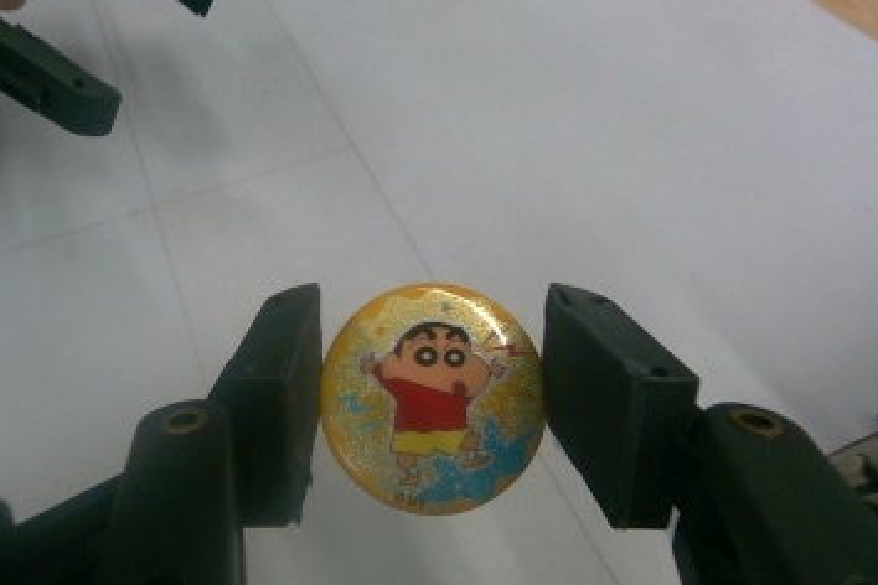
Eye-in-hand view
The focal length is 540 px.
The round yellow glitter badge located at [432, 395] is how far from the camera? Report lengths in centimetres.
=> 8.5 centimetres, roughly.
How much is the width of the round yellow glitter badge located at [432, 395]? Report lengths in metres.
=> Close to 0.035 metres.
